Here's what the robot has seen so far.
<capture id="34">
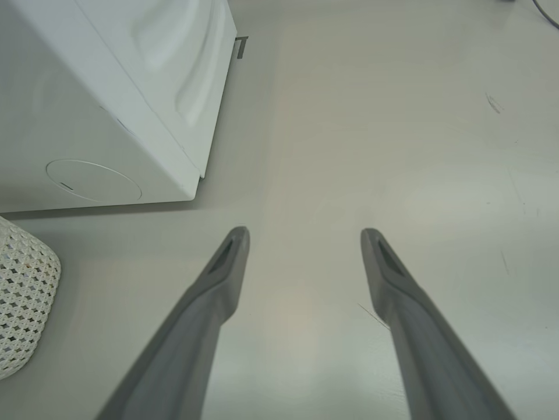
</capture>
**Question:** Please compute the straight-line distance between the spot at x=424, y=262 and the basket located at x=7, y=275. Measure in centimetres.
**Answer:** 50.3

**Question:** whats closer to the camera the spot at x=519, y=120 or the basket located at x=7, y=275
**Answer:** basket located at x=7, y=275

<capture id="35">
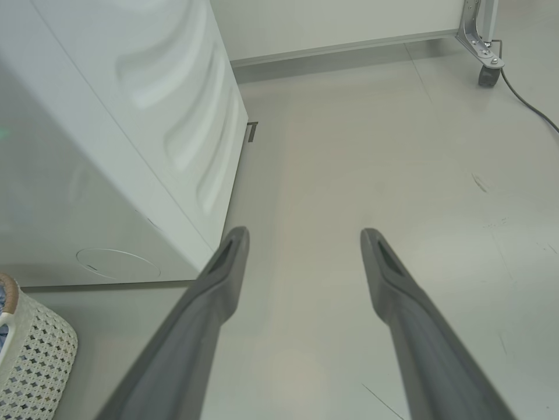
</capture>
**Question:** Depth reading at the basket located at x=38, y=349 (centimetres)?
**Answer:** 35.9

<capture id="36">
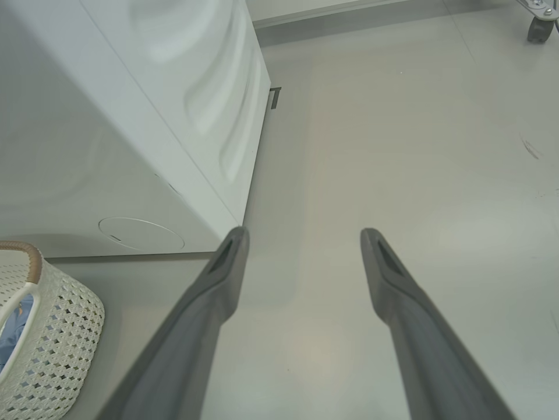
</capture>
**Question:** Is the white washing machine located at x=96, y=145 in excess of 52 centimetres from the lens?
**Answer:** No

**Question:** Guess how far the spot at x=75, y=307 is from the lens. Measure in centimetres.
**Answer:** 38.4

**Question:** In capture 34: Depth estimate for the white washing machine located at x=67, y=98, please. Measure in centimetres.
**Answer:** 27.1

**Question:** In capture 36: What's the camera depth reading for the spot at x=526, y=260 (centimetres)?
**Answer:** 34.3

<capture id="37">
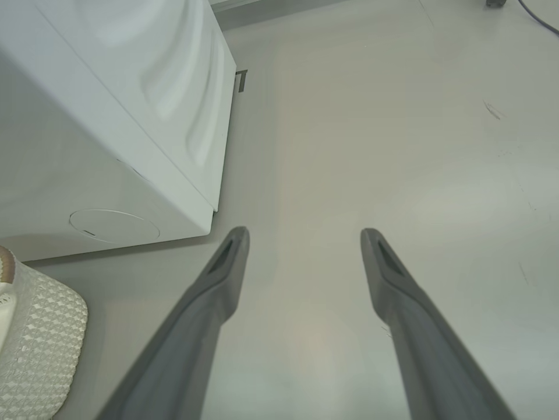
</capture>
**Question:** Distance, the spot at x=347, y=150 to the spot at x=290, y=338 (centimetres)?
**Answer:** 32.0

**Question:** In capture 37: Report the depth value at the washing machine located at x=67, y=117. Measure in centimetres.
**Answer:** 25.1

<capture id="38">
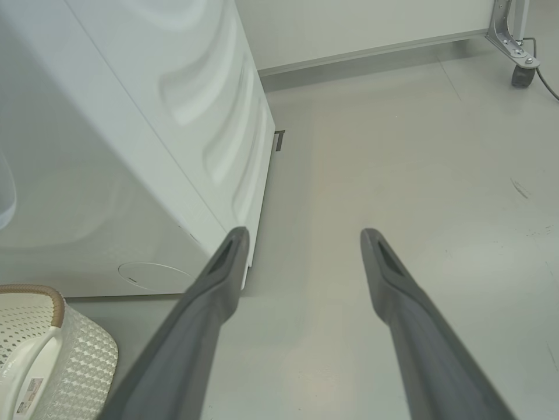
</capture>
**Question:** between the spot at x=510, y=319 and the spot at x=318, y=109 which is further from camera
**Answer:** spot at x=318, y=109

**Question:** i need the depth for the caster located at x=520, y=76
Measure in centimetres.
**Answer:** 63.2

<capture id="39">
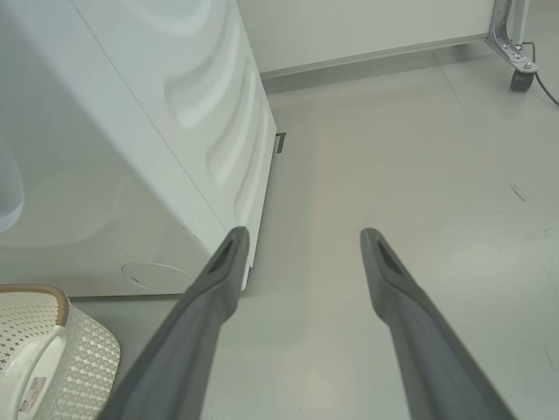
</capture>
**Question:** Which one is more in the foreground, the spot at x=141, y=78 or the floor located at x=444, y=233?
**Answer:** spot at x=141, y=78

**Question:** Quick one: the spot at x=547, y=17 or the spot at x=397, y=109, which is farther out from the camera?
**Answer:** spot at x=547, y=17

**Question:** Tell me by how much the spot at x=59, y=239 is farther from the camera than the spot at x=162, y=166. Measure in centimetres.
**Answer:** 6.8

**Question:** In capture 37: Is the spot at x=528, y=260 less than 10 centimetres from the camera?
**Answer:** No

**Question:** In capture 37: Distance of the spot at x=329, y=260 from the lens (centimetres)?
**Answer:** 39.5

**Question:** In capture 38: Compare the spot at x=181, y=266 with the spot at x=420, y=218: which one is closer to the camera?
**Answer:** spot at x=181, y=266

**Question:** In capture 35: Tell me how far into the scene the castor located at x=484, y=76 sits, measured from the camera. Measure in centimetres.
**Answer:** 67.2

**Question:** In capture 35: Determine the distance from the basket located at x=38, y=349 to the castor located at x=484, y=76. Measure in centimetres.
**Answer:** 98.9

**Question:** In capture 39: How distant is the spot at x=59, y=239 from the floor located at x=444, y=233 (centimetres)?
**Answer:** 55.9

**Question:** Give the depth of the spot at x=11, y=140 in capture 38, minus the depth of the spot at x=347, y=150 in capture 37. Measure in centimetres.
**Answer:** -25.3

